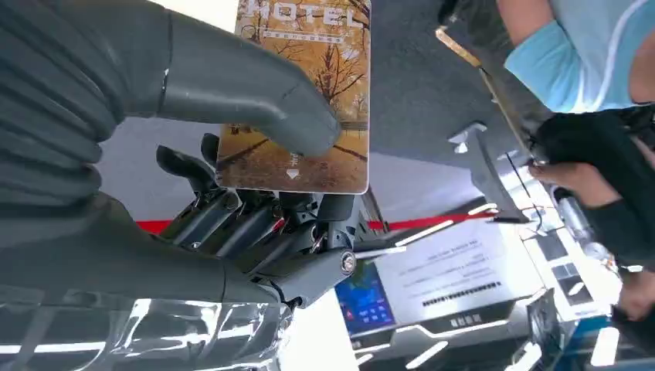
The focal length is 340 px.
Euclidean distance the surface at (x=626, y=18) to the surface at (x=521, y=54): 149 millimeters
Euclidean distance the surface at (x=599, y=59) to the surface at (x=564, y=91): 68 millimeters
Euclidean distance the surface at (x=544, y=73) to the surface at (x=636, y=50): 124 millimeters
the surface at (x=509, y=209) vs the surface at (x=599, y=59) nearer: The surface at (x=599, y=59)
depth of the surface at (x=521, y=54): 630 millimeters
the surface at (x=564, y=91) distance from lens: 602 millimeters
